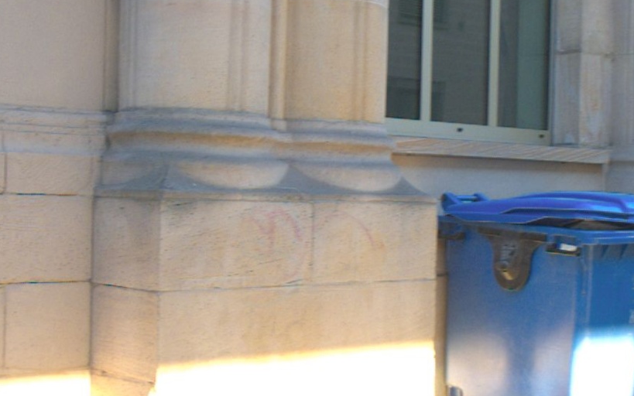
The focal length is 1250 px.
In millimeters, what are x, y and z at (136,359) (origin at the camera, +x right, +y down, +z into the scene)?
(-734, 627, 5116)

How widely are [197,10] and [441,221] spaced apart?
1.57 metres

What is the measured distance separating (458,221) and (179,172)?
6.32 feet

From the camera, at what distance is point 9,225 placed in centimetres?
504

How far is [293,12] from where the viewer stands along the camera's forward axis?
566 cm

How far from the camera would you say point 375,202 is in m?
5.70

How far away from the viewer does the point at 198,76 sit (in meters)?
5.20

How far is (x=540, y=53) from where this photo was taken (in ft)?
26.2

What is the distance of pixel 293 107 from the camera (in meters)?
5.69

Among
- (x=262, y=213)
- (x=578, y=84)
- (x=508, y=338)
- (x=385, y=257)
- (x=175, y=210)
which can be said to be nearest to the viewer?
(x=175, y=210)

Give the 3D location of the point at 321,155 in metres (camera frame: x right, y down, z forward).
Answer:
(0.02, -0.18, 5.63)

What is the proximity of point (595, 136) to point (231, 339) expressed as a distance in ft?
11.5

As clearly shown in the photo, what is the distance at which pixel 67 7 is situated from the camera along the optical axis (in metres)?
5.31

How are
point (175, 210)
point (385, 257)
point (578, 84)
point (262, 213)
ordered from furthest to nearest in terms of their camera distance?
point (578, 84) → point (385, 257) → point (262, 213) → point (175, 210)

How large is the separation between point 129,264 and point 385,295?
1234mm

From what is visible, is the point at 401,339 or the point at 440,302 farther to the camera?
the point at 440,302

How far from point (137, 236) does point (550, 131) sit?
11.7 ft

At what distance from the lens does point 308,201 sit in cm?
543

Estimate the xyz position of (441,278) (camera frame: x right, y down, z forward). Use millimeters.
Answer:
(594, 367, 5951)

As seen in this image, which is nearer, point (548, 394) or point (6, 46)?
point (6, 46)

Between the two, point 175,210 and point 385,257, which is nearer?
point 175,210

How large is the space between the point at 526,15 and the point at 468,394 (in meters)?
2.86

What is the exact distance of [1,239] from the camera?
16.4 ft
